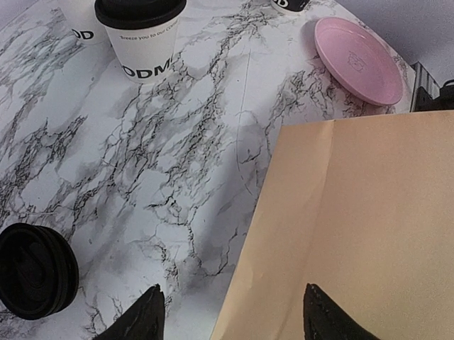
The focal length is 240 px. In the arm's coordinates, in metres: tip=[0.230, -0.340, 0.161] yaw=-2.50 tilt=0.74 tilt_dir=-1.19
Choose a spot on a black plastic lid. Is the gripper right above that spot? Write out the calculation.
Black plastic lid: at (122, 14)
Going straight down, the gripper lands at: (201, 266)
Gap right in the picture: about -0.087 m
Gap up in the picture: about 0.200 m
Picture right, in the arm's axes = (cos(yaw), sin(yaw)) = (cos(-2.50), sin(-2.50)) = (-0.801, -0.598)
Picture up, in the arm's axes = (-sin(yaw), cos(yaw)) = (0.598, -0.801)
Move = gap right * picture right + gap up * picture up = -0.087 * (-0.801, -0.598) + 0.200 * (0.598, -0.801) = (0.189, -0.108) m
Target = tip + move = (0.230, -0.340) + (0.189, -0.108) = (0.419, -0.448) m
Distance to move = sqrt(0.189^2 + (-0.108)^2) = 0.218 m
Lined up (within 0.02 m)? 0.218 >= 0.02, so no
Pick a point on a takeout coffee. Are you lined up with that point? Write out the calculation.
Takeout coffee: at (140, 26)
Going straight down, the gripper lands at: (201, 266)
Gap right in the picture: about -0.070 m
Gap up in the picture: about 0.194 m
Picture right, in the arm's axes = (cos(yaw), sin(yaw)) = (cos(-2.50), sin(-2.50)) = (-0.801, -0.598)
Picture up, in the arm's axes = (-sin(yaw), cos(yaw)) = (0.598, -0.801)
Move = gap right * picture right + gap up * picture up = -0.070 * (-0.801, -0.598) + 0.194 * (0.598, -0.801) = (0.172, -0.114) m
Target = tip + move = (0.230, -0.340) + (0.172, -0.114) = (0.402, -0.454) m
Distance to move = sqrt(0.172^2 + (-0.114)^2) = 0.206 m
Lined up (within 0.02 m)? 0.206 >= 0.02, so no
